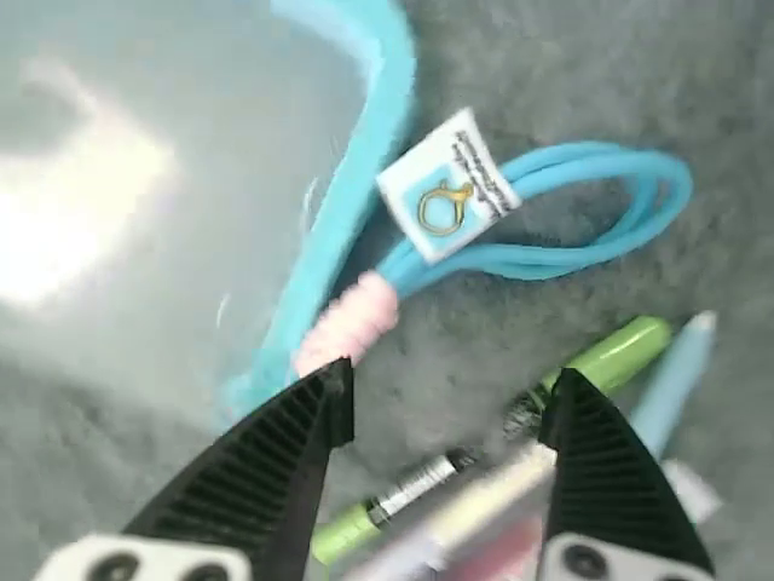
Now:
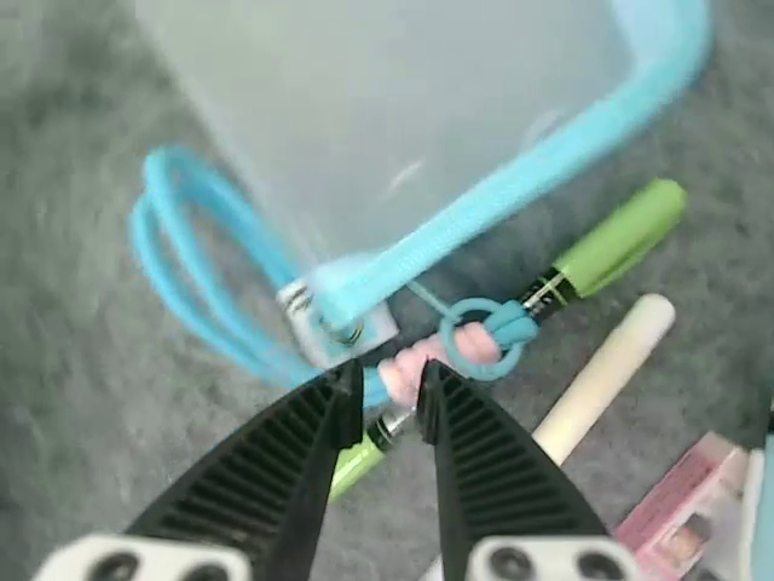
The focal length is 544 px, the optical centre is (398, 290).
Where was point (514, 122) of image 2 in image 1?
hidden
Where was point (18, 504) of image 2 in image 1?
out of view
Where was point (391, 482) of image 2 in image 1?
hidden
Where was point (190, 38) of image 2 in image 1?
[96, 66]
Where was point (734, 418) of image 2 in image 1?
hidden
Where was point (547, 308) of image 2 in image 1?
moved
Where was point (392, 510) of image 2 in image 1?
hidden
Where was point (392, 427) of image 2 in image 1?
hidden
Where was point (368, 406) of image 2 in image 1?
hidden
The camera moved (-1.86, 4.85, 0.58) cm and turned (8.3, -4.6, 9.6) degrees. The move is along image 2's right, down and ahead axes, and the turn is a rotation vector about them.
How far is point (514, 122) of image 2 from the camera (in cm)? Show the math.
In image 1: hidden, so can't triangulate
Estimated depth ≈ 16.5 cm
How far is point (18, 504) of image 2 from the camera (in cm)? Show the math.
In image 1: out of view, so can't triangulate
Estimated depth ≈ 18.1 cm
